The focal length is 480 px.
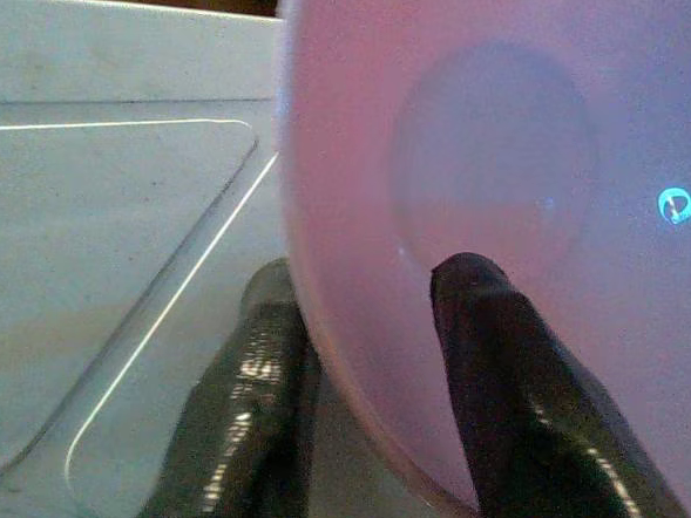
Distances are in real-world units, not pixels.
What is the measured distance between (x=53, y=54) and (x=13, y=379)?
5.7cm

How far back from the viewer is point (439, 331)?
0.085m

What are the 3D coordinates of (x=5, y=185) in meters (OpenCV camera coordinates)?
(-0.055, -0.012, 0.076)

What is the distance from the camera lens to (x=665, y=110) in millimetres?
134

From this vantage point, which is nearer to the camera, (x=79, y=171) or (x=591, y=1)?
(x=79, y=171)

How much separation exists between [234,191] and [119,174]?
2.1 centimetres

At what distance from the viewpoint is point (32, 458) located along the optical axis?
7.1cm

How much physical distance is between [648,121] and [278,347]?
0.421 feet

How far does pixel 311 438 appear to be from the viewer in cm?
6.8

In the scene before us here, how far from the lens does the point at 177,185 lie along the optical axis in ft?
0.301

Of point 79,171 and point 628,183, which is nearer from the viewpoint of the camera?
point 79,171

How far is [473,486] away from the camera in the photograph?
0.075m

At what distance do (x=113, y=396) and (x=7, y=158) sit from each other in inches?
1.70

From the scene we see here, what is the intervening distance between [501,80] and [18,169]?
0.112 metres

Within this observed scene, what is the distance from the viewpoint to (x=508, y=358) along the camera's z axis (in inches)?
2.59

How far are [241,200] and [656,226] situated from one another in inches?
4.96

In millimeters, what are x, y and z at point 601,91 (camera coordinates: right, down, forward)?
(72, -47, 133)

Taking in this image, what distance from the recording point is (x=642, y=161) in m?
0.139

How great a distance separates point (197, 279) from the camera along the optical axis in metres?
0.084

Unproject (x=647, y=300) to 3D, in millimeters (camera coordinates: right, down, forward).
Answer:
(91, 12, 142)

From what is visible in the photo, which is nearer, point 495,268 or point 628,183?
point 495,268
